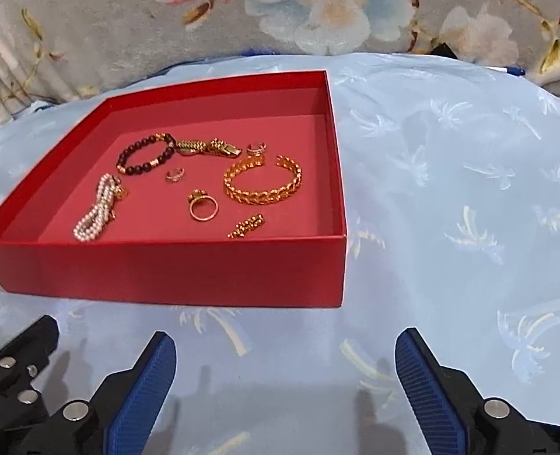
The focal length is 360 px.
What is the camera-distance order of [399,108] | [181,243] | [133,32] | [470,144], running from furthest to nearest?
[133,32], [399,108], [470,144], [181,243]

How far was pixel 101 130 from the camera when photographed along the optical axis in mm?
344

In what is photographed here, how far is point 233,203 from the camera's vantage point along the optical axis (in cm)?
25.9

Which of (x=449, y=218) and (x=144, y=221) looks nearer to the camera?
(x=449, y=218)

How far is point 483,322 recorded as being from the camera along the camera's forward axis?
0.17 m

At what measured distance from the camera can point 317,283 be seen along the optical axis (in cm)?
17.1

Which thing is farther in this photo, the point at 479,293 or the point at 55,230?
the point at 55,230

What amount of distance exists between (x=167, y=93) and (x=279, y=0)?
213 millimetres

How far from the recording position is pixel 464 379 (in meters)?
0.08

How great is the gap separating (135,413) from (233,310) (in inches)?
4.37

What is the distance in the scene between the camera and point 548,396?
12.5cm

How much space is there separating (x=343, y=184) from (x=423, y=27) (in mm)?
335

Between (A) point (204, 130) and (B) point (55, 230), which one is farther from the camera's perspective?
(A) point (204, 130)

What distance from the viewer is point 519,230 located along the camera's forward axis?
217mm

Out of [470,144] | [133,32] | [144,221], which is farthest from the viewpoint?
[133,32]

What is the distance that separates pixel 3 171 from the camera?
1.225ft

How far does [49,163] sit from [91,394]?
0.21m

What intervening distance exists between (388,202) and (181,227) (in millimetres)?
146

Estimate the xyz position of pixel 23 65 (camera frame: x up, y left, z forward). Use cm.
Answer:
(29.9, 46.0, 48.1)

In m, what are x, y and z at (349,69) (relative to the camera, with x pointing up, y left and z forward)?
(0.194, -0.083, 0.407)

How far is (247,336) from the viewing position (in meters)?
0.17

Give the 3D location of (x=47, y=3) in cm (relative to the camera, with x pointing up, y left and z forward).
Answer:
(35.6, 36.4, 39.8)

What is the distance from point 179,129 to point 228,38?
0.662ft
